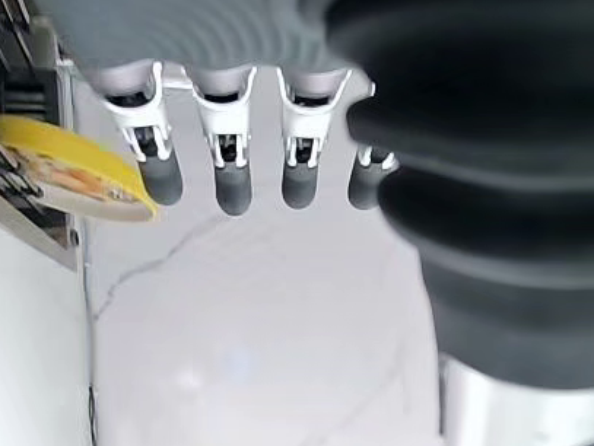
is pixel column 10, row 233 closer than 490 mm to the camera Yes.
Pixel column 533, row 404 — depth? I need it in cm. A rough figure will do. 11 cm.
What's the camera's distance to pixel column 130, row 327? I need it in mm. 744 mm.
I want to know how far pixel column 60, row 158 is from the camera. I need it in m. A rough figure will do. 0.40 m.
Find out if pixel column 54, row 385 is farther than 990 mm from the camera No.
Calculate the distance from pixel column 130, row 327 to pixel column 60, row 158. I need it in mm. 419 mm.
